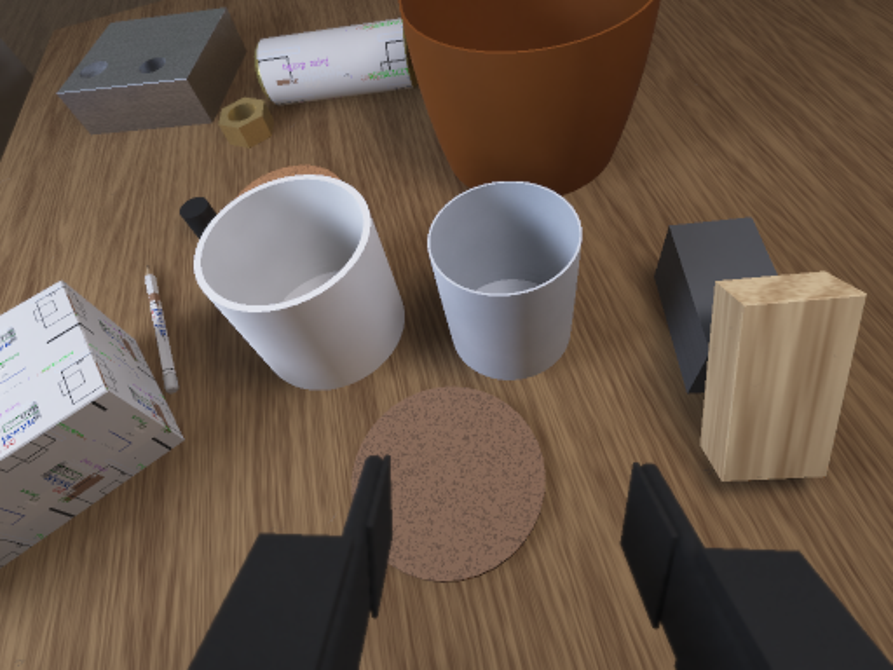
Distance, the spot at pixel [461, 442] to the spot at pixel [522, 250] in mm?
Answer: 116
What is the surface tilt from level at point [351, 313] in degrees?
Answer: 90
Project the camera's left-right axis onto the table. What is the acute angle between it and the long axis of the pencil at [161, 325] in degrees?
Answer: 64
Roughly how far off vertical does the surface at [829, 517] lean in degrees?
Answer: 90
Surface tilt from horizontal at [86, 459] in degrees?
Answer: 90
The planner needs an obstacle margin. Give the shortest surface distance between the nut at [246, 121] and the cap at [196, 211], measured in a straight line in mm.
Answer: 84
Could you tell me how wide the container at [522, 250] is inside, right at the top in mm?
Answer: 70
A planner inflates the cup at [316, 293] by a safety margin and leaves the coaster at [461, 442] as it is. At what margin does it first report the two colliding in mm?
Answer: 29
